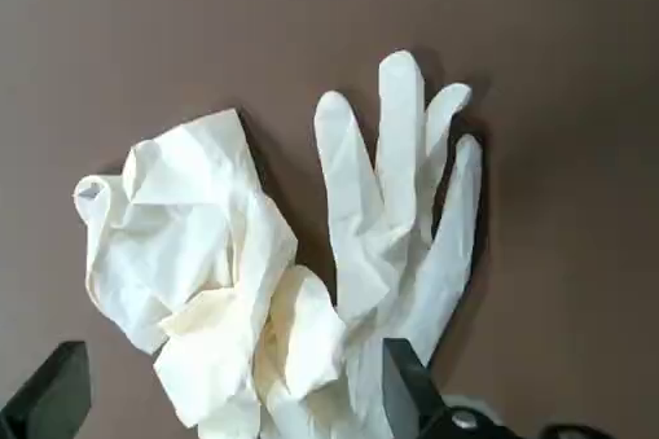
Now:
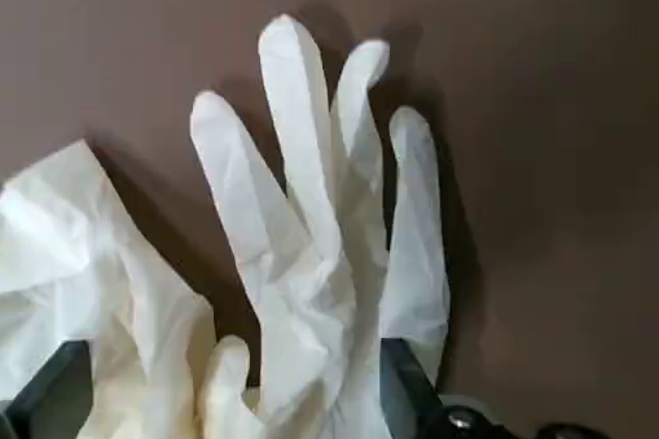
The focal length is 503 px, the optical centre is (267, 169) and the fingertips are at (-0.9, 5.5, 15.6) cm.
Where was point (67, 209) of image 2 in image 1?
[220, 155]
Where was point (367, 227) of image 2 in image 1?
[421, 212]
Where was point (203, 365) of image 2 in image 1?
[289, 285]
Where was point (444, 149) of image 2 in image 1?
[486, 168]
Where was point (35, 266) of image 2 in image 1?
[178, 190]
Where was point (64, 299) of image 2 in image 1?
[196, 219]
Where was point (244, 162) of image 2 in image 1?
[353, 147]
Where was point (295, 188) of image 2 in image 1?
[383, 173]
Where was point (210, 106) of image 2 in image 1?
[334, 102]
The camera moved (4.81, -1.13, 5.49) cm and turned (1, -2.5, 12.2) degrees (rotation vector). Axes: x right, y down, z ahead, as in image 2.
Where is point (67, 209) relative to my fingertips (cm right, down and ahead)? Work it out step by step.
In image 1: (220, 155)
Lens distortion: small
With the camera's turn undone = (220, 155) rotated by (-1, 2.5, -12.2) degrees = (241, 172)
Parallax in x = 241 − 67 = 174 px
Pixels from centre = 241 − 267 = -26 px
Depth = (focal length × move right − pixels from centre × move ahead) / parallax = (503 × 4.81 − (-26) × 5.49) / 174 = (2419.43 − (-142.74)) / 174 = 2562.17 / 174 = 14.7 cm
Right of the camera = (x − centre x) × depth / focal length = (67 − 267) × 14.7 / 503 = -5.8 cm
Down from the camera = (y − centre y) × depth / focal length = (209 − 169) × 14.7 / 503 = 1.2 cm
Offset = (right, down, depth) − fingertips = (-5.8, 1.2, 14.7) − (-0.9, 5.5, 15.6) = (-4.9, -4.3, -0.9) cm
If I closed now, would that point be between the fingertips? no
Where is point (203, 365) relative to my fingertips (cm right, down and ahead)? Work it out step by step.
In image 1: (289, 285)
Lens distortion: small
With the camera's turn undone = (289, 285) rotated by (-1, 2.5, -12.2) degrees = (336, 285)
Parallax in x = 336 − 203 = 133 px
Pixels from centre = 336 − 267 = 69 px
Depth = (focal length × move right − pixels from centre × move ahead) / parallax = (503 × 4.81 − 69 × 5.49) / 133 = (2419.43 − 378.81) / 133 = 2040.62 / 133 = 15.3 cm
Right of the camera = (x − centre x) × depth / focal length = (203 − 267) × 15.3 / 503 = -1.9 cm
Down from the camera = (y − centre y) × depth / focal length = (365 − 169) × 15.3 / 503 = 6.0 cm
Offset = (right, down, depth) − fingertips = (-1.9, 6.0, 15.3) − (-0.9, 5.5, 15.6) = (-1.0, 0.5, -0.3) cm
If I closed now, would that point be between the fingertips? yes
